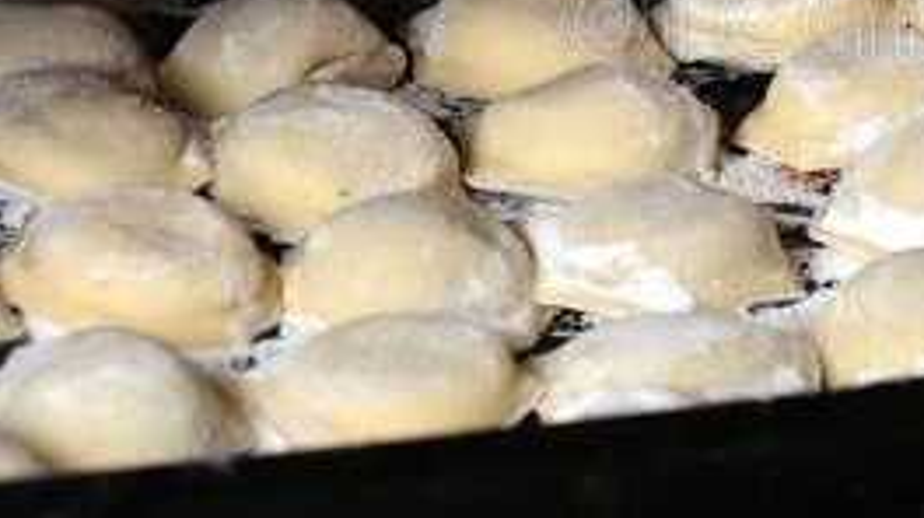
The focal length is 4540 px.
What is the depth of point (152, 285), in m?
0.621
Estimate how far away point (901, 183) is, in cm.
65.7
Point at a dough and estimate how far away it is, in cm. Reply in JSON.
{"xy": [386, 383], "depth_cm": 60.1}
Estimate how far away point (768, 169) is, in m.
0.680
